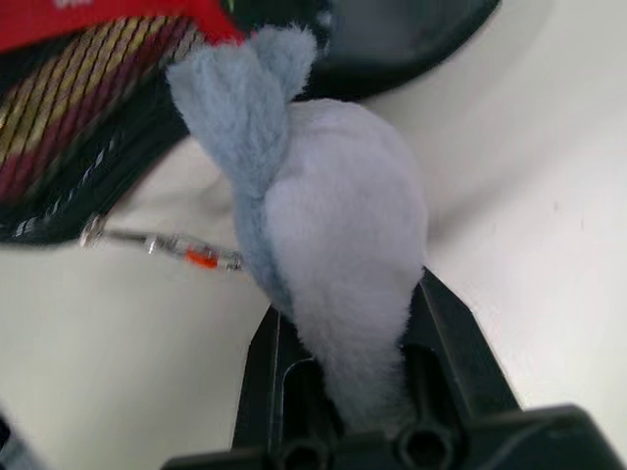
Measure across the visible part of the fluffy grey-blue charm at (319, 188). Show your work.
Actual span ≈ 6.2 cm
Endpoints: (253, 34), (404, 385)
Apparent span = sqrt((404 - 253)^2 + (385 - 34)^2) = 382 px
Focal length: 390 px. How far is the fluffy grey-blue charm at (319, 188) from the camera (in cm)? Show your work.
Depth = focal length * actual span / apparent span = 390 * 6.2 / 382 = 6.3 cm
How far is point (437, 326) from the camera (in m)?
0.062
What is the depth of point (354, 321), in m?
0.061
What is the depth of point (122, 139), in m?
0.155
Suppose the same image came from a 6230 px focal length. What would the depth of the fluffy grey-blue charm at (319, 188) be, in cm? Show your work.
Depth = focal length * actual span / apparent span = 6230 * 6.2 / 382 = 101.1 cm
